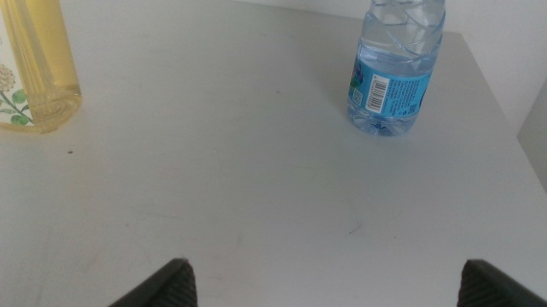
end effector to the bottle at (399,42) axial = 25.0 cm
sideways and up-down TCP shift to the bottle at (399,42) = Right 6.4 cm and up 4.8 cm
